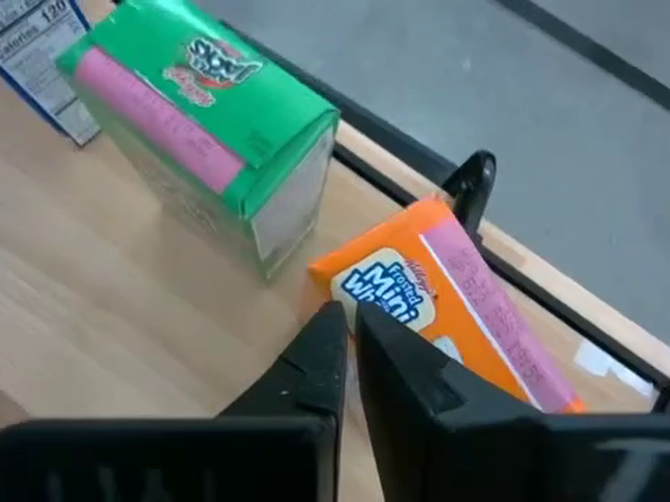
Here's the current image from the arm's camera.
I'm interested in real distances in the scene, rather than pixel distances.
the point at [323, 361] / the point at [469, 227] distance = 0.2m
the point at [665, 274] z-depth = 1.3m
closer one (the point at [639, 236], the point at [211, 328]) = The point at [211, 328]
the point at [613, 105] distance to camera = 1.4m
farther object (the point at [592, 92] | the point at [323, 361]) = The point at [592, 92]
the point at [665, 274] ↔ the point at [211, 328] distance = 1.4m
